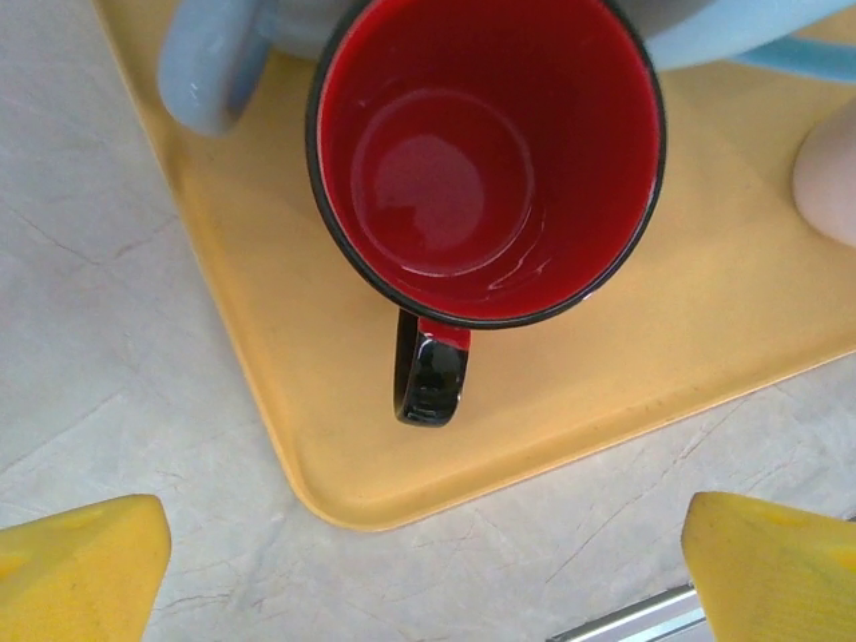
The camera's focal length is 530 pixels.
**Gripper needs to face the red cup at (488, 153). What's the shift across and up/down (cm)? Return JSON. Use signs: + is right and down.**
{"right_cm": 2.6, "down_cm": -4.3}

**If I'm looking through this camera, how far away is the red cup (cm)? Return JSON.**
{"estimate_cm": 19.9}

